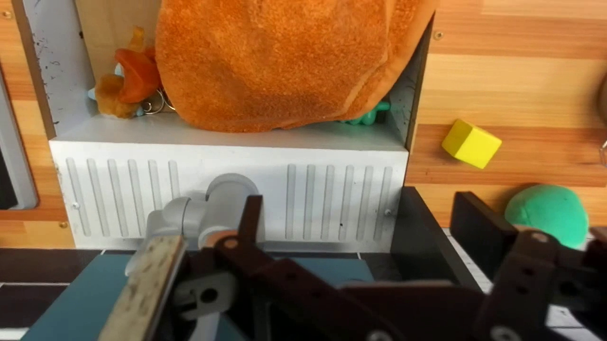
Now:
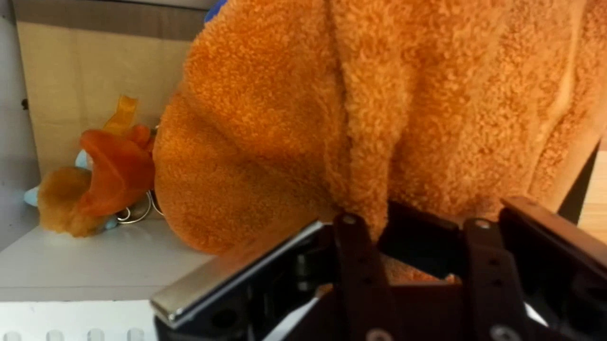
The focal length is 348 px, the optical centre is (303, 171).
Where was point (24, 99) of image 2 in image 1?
[80, 31]
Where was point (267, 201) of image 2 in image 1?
[212, 87]
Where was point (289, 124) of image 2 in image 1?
[214, 42]
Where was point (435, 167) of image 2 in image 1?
[284, 63]
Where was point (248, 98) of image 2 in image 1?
[192, 27]
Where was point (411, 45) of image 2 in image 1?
out of view
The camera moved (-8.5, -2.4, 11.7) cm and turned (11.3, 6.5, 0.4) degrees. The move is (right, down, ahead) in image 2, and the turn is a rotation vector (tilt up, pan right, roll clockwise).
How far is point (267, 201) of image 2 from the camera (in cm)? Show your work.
Same point in image 1: (212, 87)
Lens distortion: small
With the camera's turn undone = (212, 87) rotated by (-11.3, -6.5, -0.4) degrees = (171, 156)
Shift in x = 171 - 267 = -96 px
Pixels from centre = 171 - 303 = -132 px
Depth = (focal length * move right - pixels from centre * move ahead) / shift = (348 * (-8.5) - (-132) * 11.7) / (-96) = (-2958 - (-1544.4)) / (-96) = -1413.6 / (-96) = 14.7 cm
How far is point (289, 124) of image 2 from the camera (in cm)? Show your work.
Same point in image 1: (214, 42)
Lens distortion: small
With the camera's turn undone = (214, 42) rotated by (-11.3, -6.5, -0.4) degrees = (176, 113)
Shift in x = 176 - 289 = -113 px
Pixels from centre = 176 - 303 = -127 px
Depth = (focal length * move right - pixels from centre * move ahead) / shift = (348 * (-8.5) - (-127) * 11.7) / (-113) = (-2958 - (-1485.9)) / (-113) = -1472.1 / (-113) = 13.0 cm
